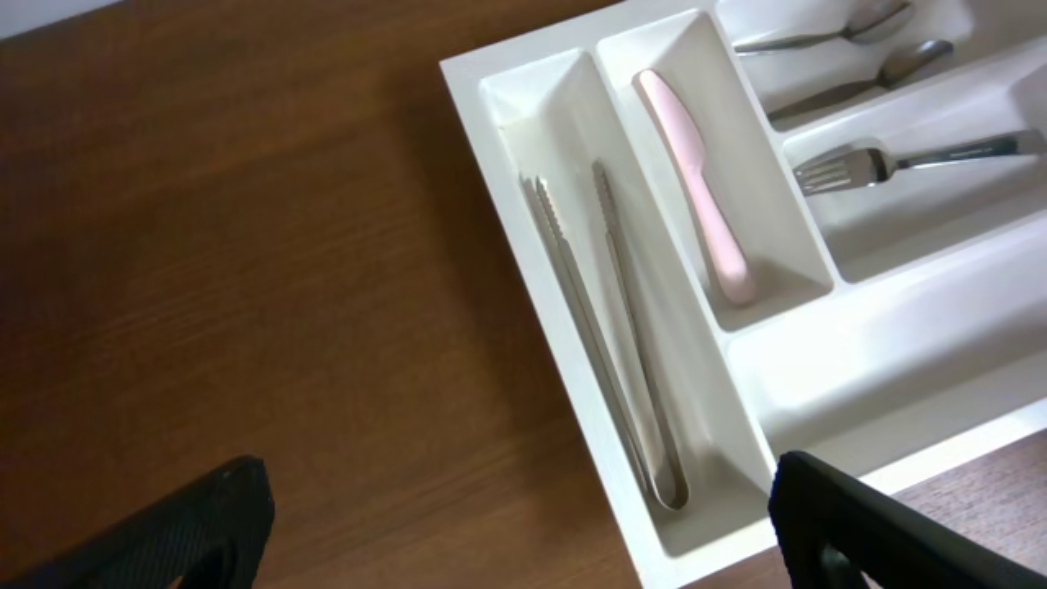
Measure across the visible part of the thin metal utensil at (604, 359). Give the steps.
True span ≈ 23.6 cm
Opposite edges: (520, 181), (675, 509)
Apparent span = √((675 − 520)² + (509 − 181)²) = 363 px
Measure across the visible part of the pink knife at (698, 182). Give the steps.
True span ≈ 17.4 cm
Opposite edges: (652, 71), (748, 302)
Apparent span = √((748 − 652)² + (302 − 71)²) = 250 px
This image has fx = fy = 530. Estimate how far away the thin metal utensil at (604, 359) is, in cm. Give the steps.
Depth = focal length × true span ÷ apparent span = 530 × 23.6 ÷ 363 = 34.5 cm
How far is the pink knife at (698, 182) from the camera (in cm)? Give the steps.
Depth = focal length × true span ÷ apparent span = 530 × 17.4 ÷ 250 = 36.9 cm
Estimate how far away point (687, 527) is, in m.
0.31
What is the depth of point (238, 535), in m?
0.09
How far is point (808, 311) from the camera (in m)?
0.31
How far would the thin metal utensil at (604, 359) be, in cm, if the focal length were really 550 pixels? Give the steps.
Depth = focal length × true span ÷ apparent span = 550 × 23.6 ÷ 363 = 35.8 cm
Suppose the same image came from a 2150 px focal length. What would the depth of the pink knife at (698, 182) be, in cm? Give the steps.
Depth = focal length × true span ÷ apparent span = 2150 × 17.4 ÷ 250 = 149.6 cm
